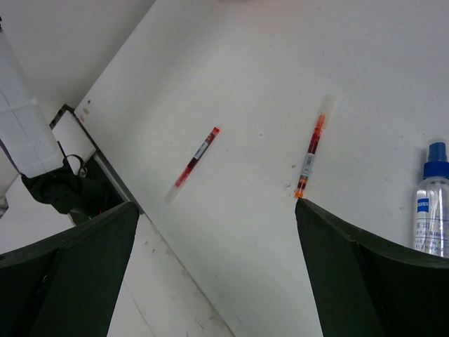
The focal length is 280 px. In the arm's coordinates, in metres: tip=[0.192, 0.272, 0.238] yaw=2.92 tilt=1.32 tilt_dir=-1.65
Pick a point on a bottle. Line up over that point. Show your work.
Bottle: pixel (432, 194)
Going straight down, the gripper lands at: (308, 251)
Offset right in the image ≈ 0.128 m
Offset up in the image ≈ 0.040 m
Image right, in the arm's axes = (cos(yaw), sin(yaw)) = (cos(2.92), sin(2.92)) = (-0.976, 0.220)
Image up, in the arm's axes = (-sin(yaw), cos(yaw)) = (-0.220, -0.976)
Move = offset right × image right + offset up × image up = 0.128 × (-0.976, 0.220) + 0.040 × (-0.220, -0.976) = (-0.134, -0.011) m
Target = tip + move = (0.192, 0.272) + (-0.134, -0.011) = (0.058, 0.261) m
Length of the move = √((-0.134)² + (-0.011)²) = 0.134 m
Lined up to begin with (within 0.02 m)? 0.134 ≥ 0.02, so no
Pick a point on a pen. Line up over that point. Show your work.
Pen: pixel (326, 107)
Going straight down, the gripper lands at: (308, 251)
Offset right in the image ≈ 0.048 m
Offset up in the image ≈ 0.180 m
Image right, in the arm's axes = (cos(yaw), sin(yaw)) = (cos(2.92), sin(2.92)) = (-0.976, 0.220)
Image up, in the arm's axes = (-sin(yaw), cos(yaw)) = (-0.220, -0.976)
Move = offset right × image right + offset up × image up = 0.048 × (-0.976, 0.220) + 0.180 × (-0.220, -0.976) = (-0.086, -0.165) m
Target = tip + move = (0.192, 0.272) + (-0.086, -0.165) = (0.106, 0.107) m
Length of the move = √((-0.086)² + (-0.165)²) = 0.186 m
Lined up to begin with (within 0.02 m)? 0.186 ≥ 0.02, so no
